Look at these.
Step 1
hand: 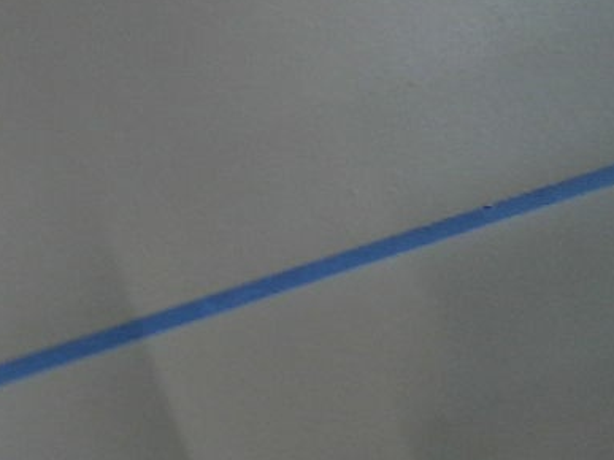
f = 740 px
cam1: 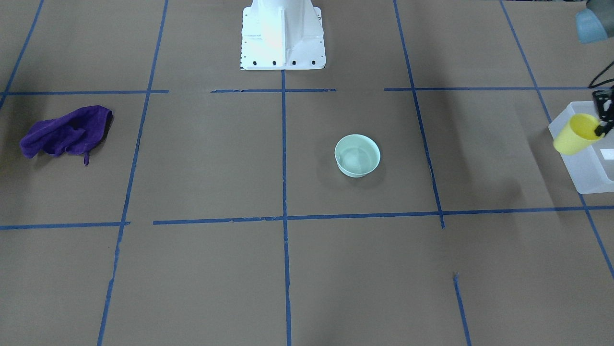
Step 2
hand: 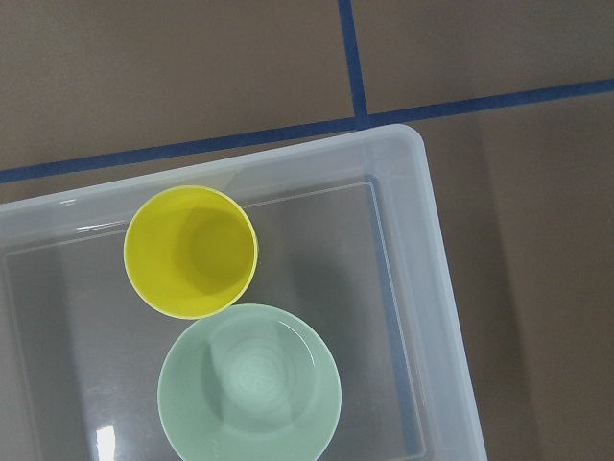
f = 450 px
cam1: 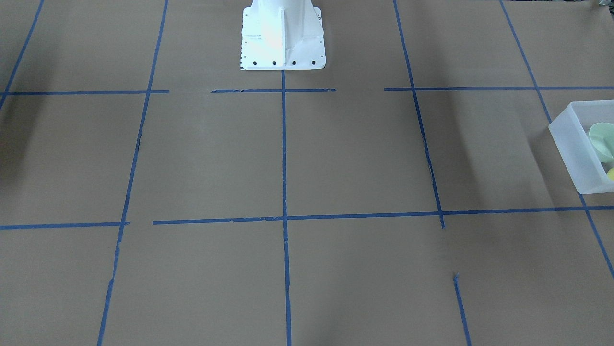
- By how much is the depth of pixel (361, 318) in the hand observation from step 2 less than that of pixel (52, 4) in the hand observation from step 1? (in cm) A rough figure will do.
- 8 centimetres
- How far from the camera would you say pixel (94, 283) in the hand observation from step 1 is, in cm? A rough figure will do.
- 35 centimetres
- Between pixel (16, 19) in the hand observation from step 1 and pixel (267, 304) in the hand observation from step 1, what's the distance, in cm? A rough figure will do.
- 21 centimetres
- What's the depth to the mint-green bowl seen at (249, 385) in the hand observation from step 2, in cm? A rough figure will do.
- 33 centimetres
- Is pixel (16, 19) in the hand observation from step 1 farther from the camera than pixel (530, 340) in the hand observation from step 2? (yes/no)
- yes
